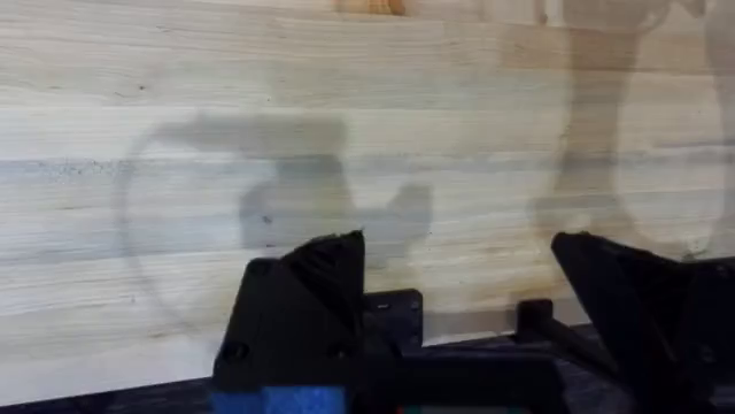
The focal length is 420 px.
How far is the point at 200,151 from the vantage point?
394 millimetres

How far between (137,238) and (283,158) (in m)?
0.15

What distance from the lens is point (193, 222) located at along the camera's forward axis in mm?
402

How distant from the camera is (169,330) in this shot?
412 millimetres

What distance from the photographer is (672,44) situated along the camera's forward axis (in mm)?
508

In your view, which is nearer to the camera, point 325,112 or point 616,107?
point 325,112

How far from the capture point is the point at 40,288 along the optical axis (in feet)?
1.24

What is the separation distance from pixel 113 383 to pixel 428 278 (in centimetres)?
33.8

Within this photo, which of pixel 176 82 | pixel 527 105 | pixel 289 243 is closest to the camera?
pixel 176 82

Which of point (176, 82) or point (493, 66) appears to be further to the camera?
point (493, 66)

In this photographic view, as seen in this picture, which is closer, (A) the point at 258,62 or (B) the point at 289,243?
(A) the point at 258,62

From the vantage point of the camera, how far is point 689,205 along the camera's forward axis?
0.56 m

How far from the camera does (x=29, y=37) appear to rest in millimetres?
347

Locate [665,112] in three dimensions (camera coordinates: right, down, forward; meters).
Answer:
(0.376, -0.123, 0.521)

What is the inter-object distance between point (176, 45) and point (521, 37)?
0.35 meters

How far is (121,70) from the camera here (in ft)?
1.21

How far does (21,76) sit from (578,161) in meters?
0.57

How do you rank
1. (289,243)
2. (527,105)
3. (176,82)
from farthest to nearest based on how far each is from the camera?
1. (527,105)
2. (289,243)
3. (176,82)

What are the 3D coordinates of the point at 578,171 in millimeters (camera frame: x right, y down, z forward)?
(257, -47, 503)

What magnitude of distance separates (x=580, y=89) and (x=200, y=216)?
0.44 metres

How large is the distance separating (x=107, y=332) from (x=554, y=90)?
1.747ft

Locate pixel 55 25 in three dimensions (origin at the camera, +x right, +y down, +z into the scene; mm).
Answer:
(-259, -155, 351)

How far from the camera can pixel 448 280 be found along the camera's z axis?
48.2 cm
